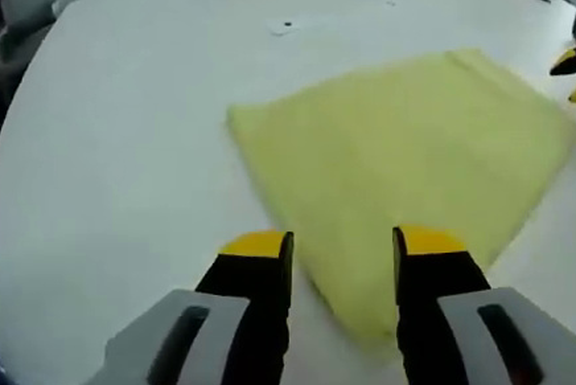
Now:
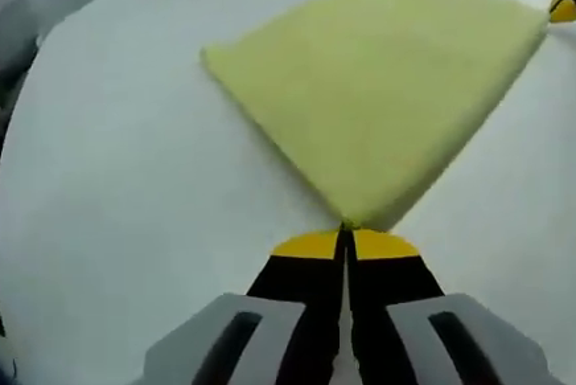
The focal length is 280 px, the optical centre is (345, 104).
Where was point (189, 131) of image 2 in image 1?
[214, 216]
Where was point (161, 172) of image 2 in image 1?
[182, 258]
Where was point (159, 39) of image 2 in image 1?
[181, 70]
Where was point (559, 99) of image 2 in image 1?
[575, 223]
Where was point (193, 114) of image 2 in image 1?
[218, 195]
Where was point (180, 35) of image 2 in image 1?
[205, 74]
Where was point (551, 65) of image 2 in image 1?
[575, 182]
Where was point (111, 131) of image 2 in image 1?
[121, 183]
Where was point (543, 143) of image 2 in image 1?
[553, 272]
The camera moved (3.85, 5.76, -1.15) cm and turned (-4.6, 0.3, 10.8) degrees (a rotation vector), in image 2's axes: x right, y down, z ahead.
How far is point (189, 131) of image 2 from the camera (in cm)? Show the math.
In image 1: (214, 216)
Lens distortion: too large to triangulate
Estimated depth ≈ 18.0 cm
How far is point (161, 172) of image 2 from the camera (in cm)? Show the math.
In image 1: (182, 258)
Lens distortion: too large to triangulate
Estimated depth ≈ 15.4 cm
